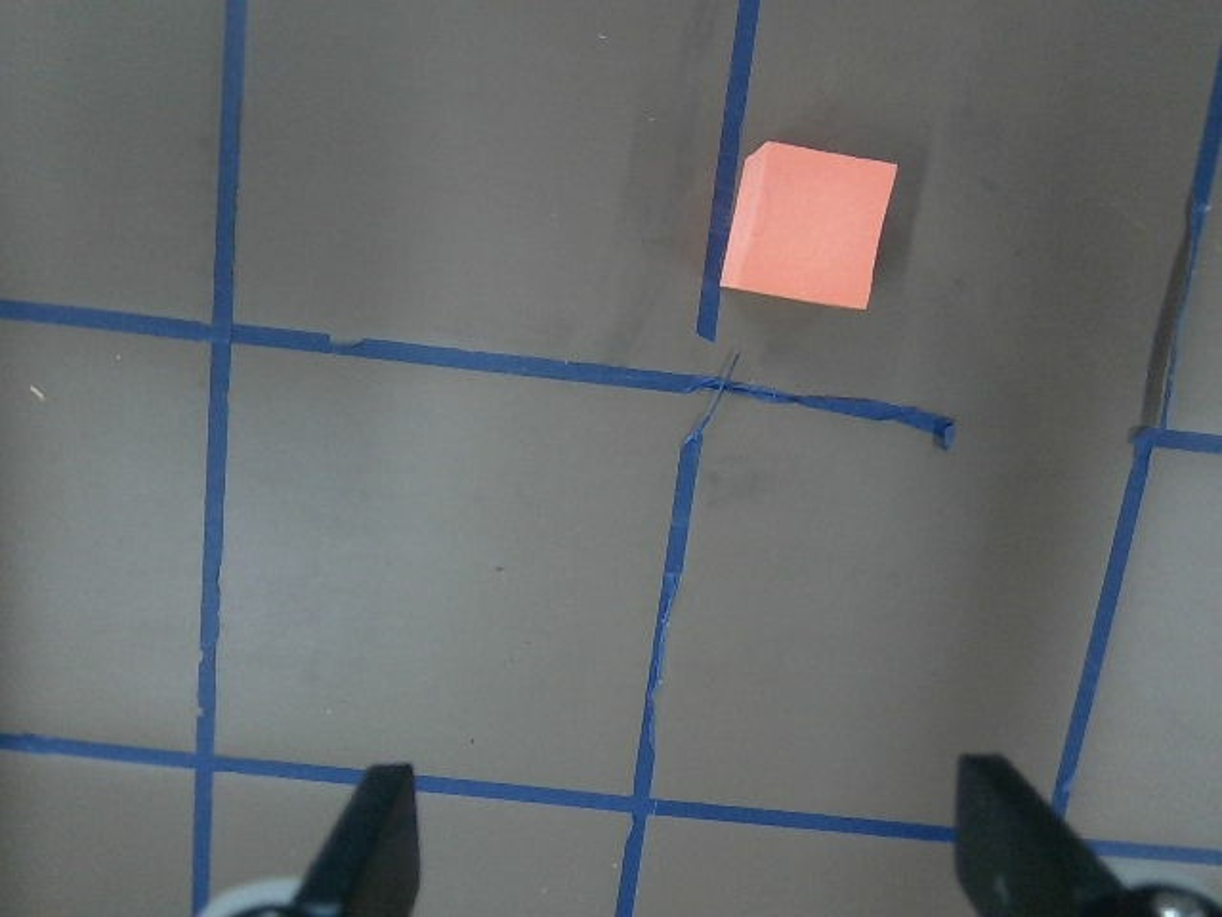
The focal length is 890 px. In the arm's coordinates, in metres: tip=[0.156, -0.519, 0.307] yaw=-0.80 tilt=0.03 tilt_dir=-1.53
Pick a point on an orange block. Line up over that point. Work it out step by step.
Orange block: pixel (812, 205)
Going straight down, the gripper lands at: (630, 500)
Gap right in the image ≈ 0.079 m
Gap up in the image ≈ 0.138 m
Image right, in the arm's axes = (cos(yaw), sin(yaw)) = (cos(-0.80), sin(-0.80)) = (0.697, -0.717)
Image up, in the arm's axes = (-sin(yaw), cos(yaw)) = (0.717, 0.697)
Move = gap right * image right + gap up * image up = 0.079 * (0.697, -0.717) + 0.138 * (0.717, 0.697) = (0.154, 0.040) m
New position = tip + move = (0.156, -0.519) + (0.154, 0.040) = (0.310, -0.479) m
Distance to move = sqrt(0.154^2 + 0.040^2) = 0.159 m
Already lined up (within 0.02 m)? 0.159 >= 0.02, so no
